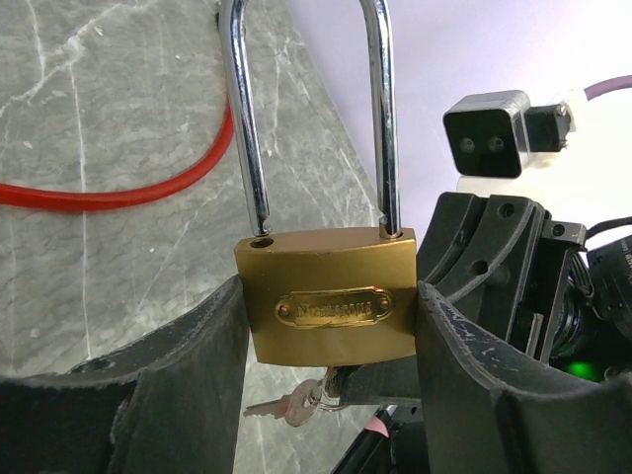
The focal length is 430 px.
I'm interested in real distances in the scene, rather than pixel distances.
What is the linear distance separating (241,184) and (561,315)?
0.329m

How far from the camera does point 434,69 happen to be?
611 mm

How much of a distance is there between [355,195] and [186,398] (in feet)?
1.770

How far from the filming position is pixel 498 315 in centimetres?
18.5

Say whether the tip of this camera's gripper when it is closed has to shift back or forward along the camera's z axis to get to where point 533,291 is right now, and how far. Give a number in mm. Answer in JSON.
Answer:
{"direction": "forward", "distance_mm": 48}

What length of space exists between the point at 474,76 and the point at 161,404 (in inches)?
24.43

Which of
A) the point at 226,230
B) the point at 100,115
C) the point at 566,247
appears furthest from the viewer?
the point at 226,230

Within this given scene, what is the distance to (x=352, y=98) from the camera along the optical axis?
2.290 feet

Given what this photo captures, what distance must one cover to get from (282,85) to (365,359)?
50.2 centimetres

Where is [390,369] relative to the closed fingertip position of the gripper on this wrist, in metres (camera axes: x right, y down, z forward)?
(0.021, 0.033, 0.015)

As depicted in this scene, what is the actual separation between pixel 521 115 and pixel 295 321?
159 millimetres

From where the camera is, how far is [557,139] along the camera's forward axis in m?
0.206

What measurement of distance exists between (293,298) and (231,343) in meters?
0.027

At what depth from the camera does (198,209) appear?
39.7cm

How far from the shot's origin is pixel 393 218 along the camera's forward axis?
0.429 ft

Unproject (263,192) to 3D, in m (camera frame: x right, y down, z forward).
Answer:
(-0.017, -0.014, 0.139)

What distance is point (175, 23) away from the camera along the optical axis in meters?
0.465

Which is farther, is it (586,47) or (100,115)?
(586,47)

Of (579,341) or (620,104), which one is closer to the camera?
(579,341)

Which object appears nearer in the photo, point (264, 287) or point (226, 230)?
point (264, 287)

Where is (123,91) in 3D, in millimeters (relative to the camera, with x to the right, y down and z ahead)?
(-165, -126, 384)

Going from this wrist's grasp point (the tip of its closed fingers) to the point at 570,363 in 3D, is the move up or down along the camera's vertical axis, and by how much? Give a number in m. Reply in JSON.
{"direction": "down", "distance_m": 0.064}

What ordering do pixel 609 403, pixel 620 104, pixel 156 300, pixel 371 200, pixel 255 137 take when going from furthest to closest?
1. pixel 371 200
2. pixel 620 104
3. pixel 156 300
4. pixel 255 137
5. pixel 609 403

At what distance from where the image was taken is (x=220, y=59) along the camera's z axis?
497 millimetres

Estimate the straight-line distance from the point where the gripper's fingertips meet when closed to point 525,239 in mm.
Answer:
99

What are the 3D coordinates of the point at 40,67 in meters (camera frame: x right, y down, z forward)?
(-0.205, -0.127, 0.338)

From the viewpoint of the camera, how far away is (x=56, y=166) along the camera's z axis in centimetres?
31.9
